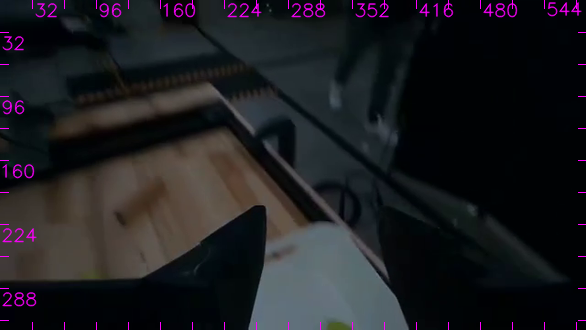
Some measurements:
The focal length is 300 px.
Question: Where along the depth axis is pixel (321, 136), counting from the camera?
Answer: 1.94 m.

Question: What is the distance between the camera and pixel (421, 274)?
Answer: 0.08 m.

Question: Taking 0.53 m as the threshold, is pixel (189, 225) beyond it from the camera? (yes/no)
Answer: No.

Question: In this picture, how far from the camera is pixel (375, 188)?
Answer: 1.61 m.

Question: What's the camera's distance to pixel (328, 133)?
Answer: 1.97 m.

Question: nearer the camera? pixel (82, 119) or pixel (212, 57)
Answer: Pixel (82, 119).

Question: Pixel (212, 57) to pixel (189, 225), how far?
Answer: 2.40 m.

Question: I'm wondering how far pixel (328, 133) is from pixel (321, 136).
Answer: 0.07 m.

